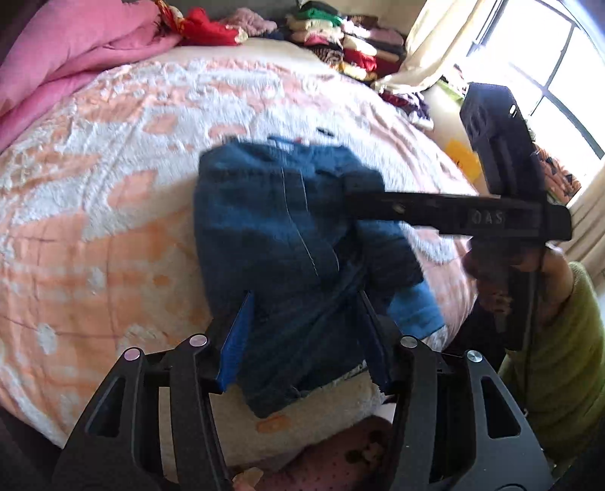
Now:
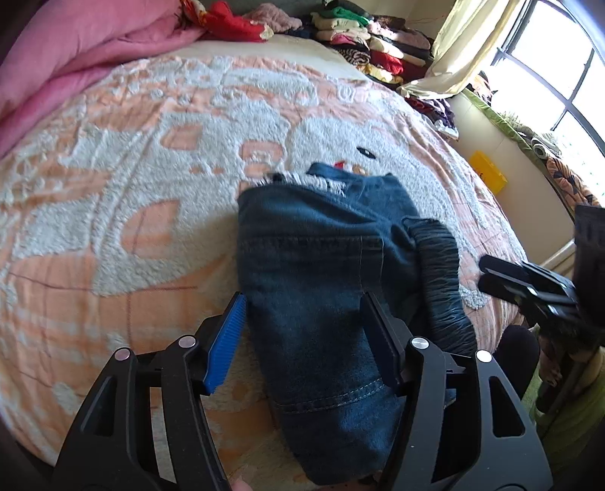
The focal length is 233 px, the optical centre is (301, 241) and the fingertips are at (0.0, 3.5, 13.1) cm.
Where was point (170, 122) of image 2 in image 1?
[151, 114]
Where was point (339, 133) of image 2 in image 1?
[300, 118]
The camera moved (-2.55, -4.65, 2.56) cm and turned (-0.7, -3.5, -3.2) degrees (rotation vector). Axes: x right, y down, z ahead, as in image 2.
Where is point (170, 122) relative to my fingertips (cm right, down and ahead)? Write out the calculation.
In image 1: (151, 114)
Lens distortion: too large to triangulate
Depth by eye ≈ 21.7 cm
Right of the camera ≈ -15.4 cm
Down from the camera ≈ -14.0 cm
Offset = (right, down, depth) - fingertips = (-15.4, -14.0, 21.7) - (0.0, 3.5, 13.1) = (-15.4, -17.5, 8.6) cm
Between the fingers? no
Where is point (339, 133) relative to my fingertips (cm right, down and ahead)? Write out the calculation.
In image 1: (300, 118)
Lens distortion: too large to triangulate
Depth by eye ≈ 31.1 cm
Right of the camera ≈ 5.5 cm
Down from the camera ≈ -15.6 cm
Offset = (right, down, depth) - fingertips = (5.5, -15.6, 31.1) - (0.0, 3.5, 13.1) = (5.5, -19.1, 18.0) cm
Between the fingers? no
